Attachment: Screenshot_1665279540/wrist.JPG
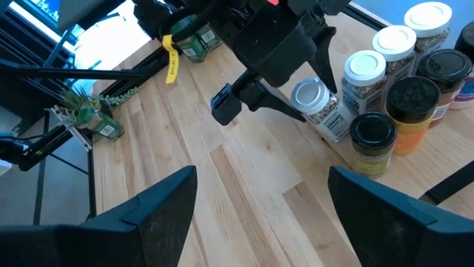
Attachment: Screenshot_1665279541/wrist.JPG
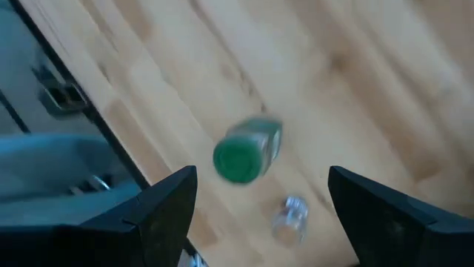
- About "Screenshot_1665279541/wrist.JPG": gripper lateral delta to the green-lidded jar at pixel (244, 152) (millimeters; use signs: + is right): -8
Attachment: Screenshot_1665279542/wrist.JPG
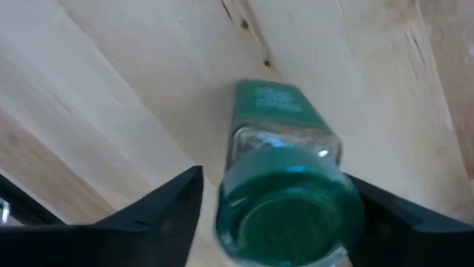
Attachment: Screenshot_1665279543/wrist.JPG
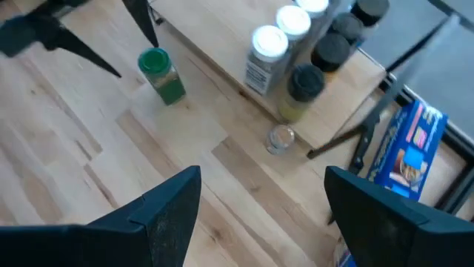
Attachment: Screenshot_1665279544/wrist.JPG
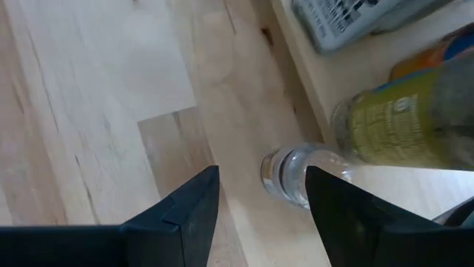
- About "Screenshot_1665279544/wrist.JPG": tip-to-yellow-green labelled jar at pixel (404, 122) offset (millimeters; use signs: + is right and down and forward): (54, -27, -6)
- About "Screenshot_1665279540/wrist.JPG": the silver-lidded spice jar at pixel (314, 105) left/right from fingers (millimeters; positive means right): 74
